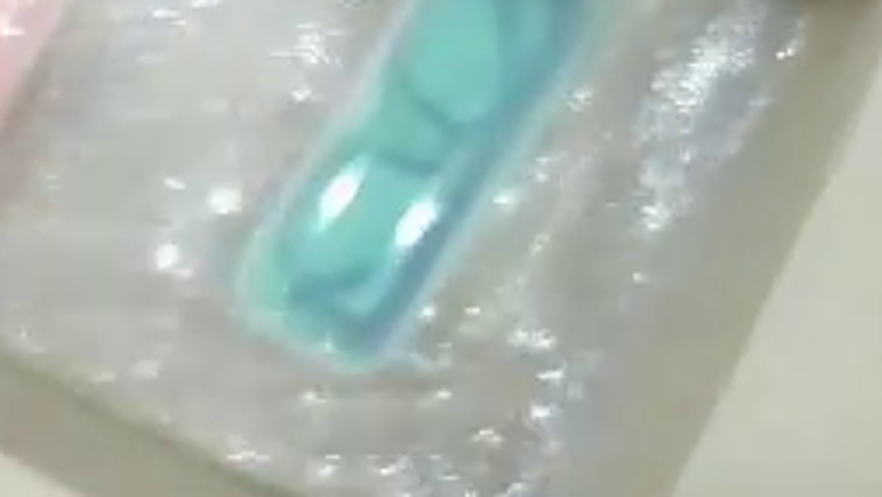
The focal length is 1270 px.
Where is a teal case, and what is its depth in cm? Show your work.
Location: (355, 243)
Opposite edges: (354, 101), (490, 188)
Apparent size = sqrt((490 - 354)^2 + (188 - 101)^2) = 161 px
Physical size ≈ 5.6 cm
Depth = focal length * physical size / apparent size = 1270 * 5.6 / 161 = 44.2 cm
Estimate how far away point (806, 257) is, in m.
0.376
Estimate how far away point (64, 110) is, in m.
0.425
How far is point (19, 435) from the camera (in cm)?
36.9
